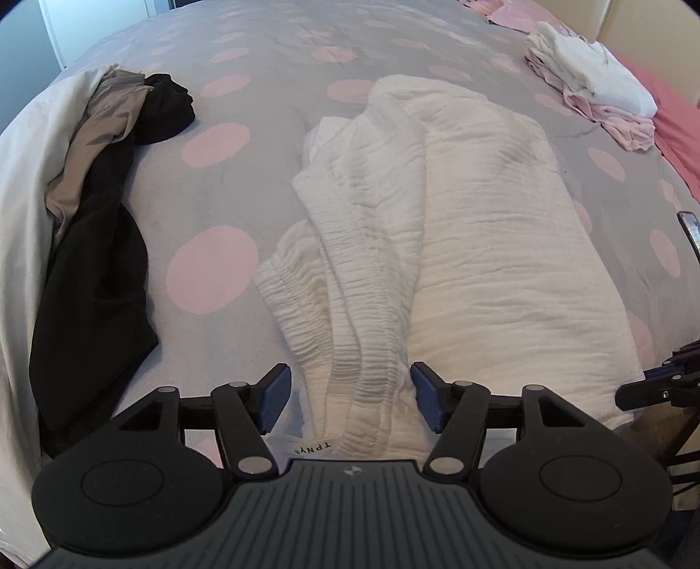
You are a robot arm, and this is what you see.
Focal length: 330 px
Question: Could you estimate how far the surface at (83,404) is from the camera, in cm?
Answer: 14.4 centimetres

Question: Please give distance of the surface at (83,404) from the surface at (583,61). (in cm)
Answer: 74.9 centimetres

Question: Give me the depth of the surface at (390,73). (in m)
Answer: 0.376 metres

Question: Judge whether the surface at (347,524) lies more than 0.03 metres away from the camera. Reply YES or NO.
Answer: YES

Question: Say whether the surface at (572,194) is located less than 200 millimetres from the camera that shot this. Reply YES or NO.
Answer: NO

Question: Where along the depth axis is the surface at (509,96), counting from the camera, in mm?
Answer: 378 millimetres

